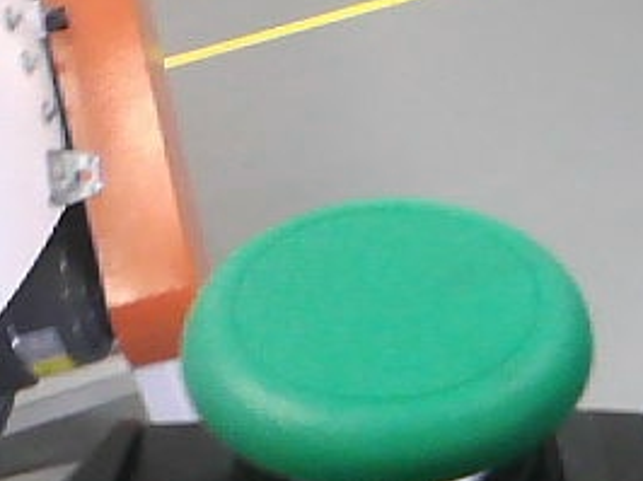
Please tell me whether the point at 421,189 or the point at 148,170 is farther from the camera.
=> The point at 421,189
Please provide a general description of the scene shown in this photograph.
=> A smooth, rounded disc-shaped object dominates the foreground, with dark parts partly visible beneath it. A painted beam and some metal hardware stand along the left side. Behind them lies a plain floor marked with a straight line.
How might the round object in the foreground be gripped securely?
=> By opposite sides of its rim.
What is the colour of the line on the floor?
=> The line on the floor is yellow.
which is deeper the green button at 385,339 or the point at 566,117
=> The point at 566,117
